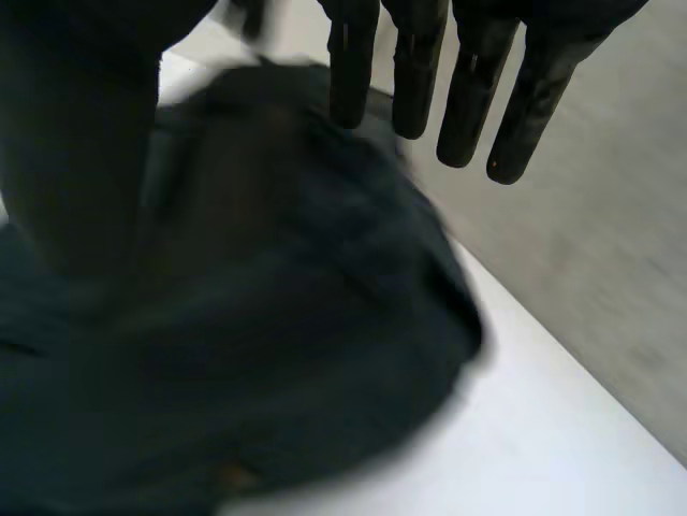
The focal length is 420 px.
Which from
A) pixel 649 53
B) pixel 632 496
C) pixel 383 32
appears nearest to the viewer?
pixel 632 496

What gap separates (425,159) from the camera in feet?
2.71

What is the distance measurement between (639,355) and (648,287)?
0.309ft

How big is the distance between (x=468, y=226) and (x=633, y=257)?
10.05 inches

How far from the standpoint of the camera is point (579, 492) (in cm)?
39.2

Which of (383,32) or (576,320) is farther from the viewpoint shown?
(383,32)

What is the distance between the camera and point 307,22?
834mm

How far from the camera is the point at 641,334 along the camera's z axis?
0.57 metres

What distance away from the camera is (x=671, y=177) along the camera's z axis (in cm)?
56.2

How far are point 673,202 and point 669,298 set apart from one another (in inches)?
5.02

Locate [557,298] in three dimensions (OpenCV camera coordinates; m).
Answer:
(0.337, 0.068, 0.650)

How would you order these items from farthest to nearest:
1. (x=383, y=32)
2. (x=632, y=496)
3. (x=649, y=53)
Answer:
(x=383, y=32)
(x=649, y=53)
(x=632, y=496)

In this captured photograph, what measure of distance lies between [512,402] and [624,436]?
185 millimetres

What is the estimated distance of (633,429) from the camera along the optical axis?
53.8cm

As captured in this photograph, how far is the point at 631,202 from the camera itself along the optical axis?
591 mm

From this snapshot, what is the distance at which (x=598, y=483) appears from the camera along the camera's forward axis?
1.358 feet

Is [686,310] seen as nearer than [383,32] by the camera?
Yes

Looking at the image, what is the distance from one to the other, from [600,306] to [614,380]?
10.4 cm

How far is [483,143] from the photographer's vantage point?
0.74m

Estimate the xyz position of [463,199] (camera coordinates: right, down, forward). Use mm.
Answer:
(224, -100, 767)

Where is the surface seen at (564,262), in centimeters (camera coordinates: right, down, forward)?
(34.5, 1.3, 64.7)

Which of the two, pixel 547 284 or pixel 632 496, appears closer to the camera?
pixel 632 496
